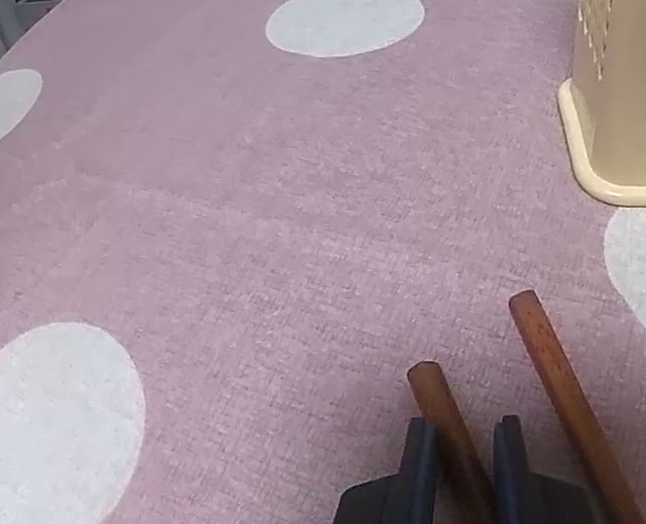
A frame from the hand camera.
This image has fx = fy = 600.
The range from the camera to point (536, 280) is 14.9 centimetres.
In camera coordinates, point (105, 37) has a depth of 28.4 centimetres.
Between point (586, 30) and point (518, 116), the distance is 4.1 centimetres.
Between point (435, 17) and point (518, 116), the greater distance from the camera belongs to point (435, 17).
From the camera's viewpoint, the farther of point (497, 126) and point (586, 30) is point (497, 126).
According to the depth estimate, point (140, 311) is 16.7 centimetres from the camera.
